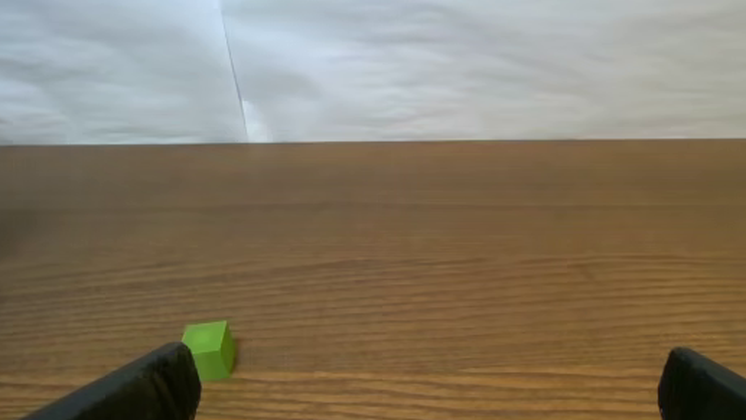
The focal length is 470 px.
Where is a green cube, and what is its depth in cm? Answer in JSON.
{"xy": [209, 351], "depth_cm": 29.2}
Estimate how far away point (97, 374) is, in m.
0.308
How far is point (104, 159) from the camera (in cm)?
58.5
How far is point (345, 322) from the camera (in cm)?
34.7
